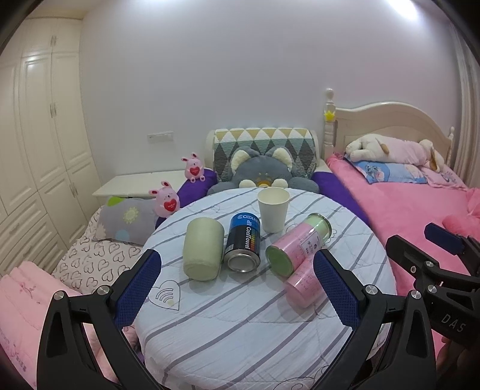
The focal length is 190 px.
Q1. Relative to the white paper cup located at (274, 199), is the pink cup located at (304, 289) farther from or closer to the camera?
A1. Closer

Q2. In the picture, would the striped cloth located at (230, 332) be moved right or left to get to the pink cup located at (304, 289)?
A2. Right

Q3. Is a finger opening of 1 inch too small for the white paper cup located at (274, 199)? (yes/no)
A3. Yes

